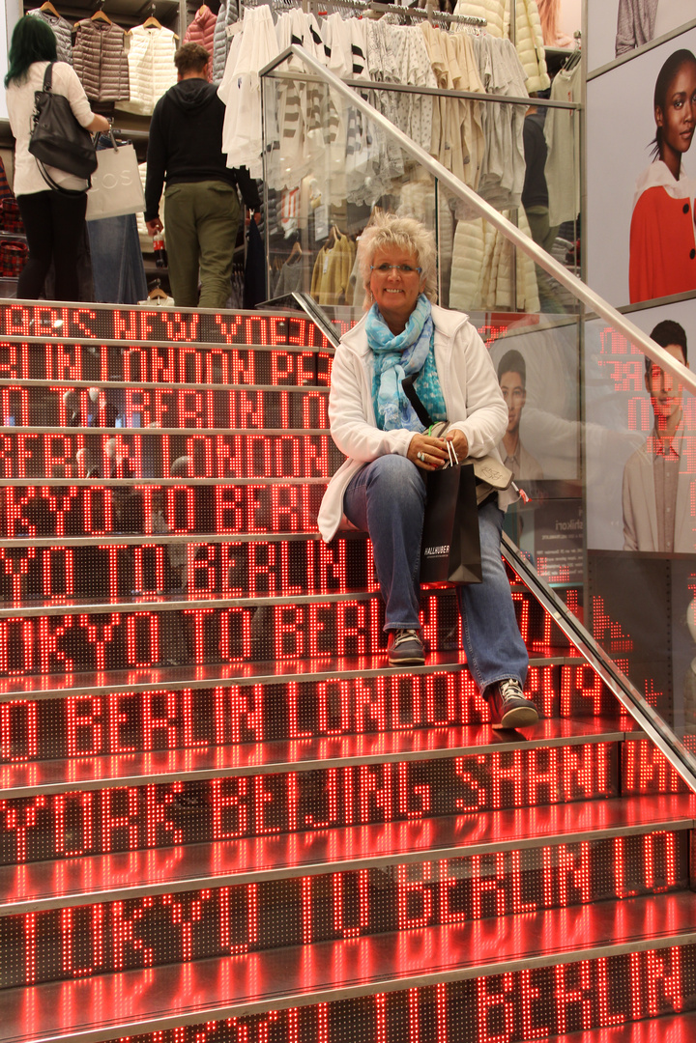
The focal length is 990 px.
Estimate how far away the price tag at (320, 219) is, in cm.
453.1
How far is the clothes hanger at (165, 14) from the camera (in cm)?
723.6
